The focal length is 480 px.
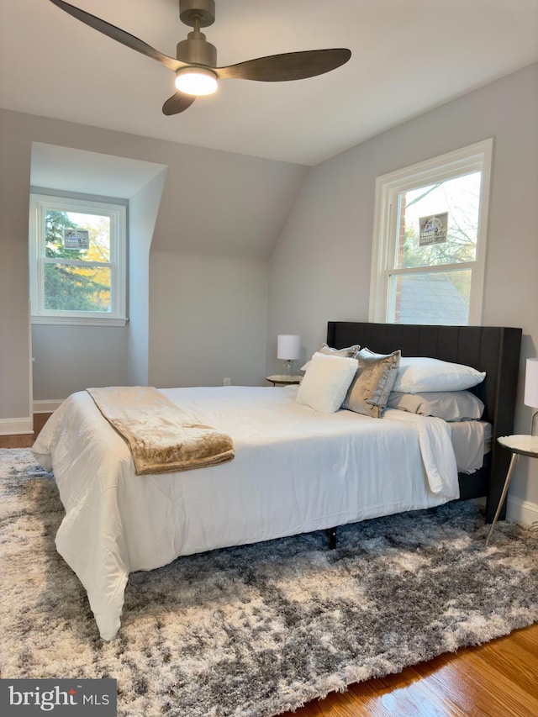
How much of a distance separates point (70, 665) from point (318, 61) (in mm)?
2419

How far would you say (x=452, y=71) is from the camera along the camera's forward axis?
2766 mm

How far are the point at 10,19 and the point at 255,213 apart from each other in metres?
2.83

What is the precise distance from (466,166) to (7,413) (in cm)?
428

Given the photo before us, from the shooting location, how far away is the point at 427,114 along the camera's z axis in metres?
3.35

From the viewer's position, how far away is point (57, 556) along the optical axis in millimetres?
2248

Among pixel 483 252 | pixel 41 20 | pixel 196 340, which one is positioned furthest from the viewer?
pixel 196 340

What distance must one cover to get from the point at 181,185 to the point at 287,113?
4.67 ft

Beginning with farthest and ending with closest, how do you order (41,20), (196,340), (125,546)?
(196,340) → (41,20) → (125,546)

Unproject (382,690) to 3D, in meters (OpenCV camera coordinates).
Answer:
(0.36, 1.06, 1.54)

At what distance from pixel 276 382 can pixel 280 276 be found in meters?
1.31

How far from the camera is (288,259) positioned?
5.11 m

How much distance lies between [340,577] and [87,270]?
470 centimetres

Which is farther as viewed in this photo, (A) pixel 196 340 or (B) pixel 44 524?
(A) pixel 196 340

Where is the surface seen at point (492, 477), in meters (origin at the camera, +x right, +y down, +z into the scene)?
(1.30, 0.69, 2.79)

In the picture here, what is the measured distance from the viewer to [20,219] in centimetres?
429

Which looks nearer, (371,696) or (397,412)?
(371,696)

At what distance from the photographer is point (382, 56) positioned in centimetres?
262

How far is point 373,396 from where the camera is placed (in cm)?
280

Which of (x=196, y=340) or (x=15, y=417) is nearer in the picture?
(x=15, y=417)

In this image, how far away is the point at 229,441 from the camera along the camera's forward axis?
6.84ft

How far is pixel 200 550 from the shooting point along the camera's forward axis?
2010 mm

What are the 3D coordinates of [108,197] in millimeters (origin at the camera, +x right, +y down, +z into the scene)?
(-1876, -1871, 5613)
